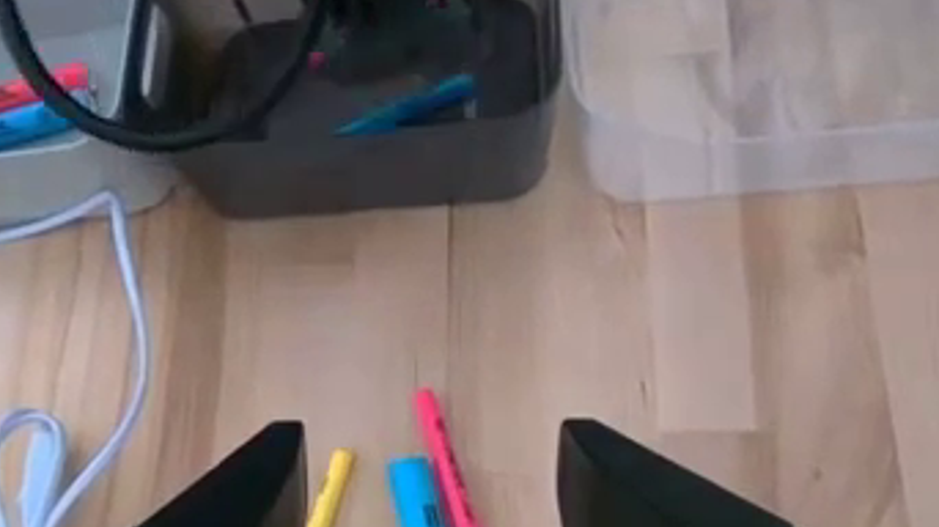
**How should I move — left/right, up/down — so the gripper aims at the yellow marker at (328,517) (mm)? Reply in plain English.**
I'd say 25 mm to the left and 165 mm down.

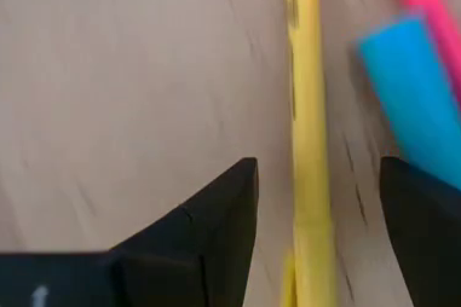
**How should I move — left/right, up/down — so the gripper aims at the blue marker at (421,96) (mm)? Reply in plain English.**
I'd say 23 mm to the right and 26 mm up.

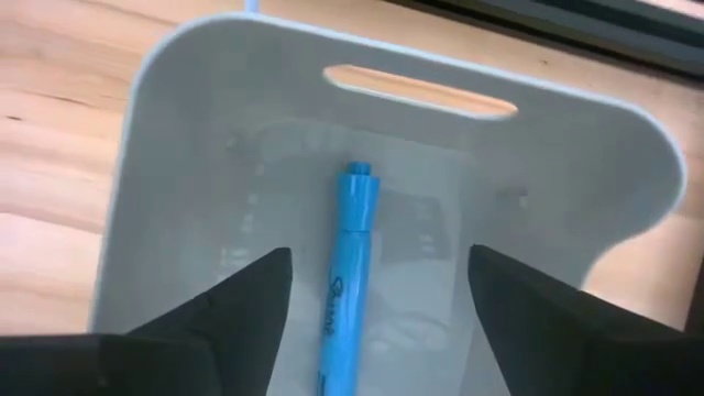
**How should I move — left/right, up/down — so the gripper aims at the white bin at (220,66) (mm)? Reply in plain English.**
I'd say 43 mm to the left and 56 mm up.

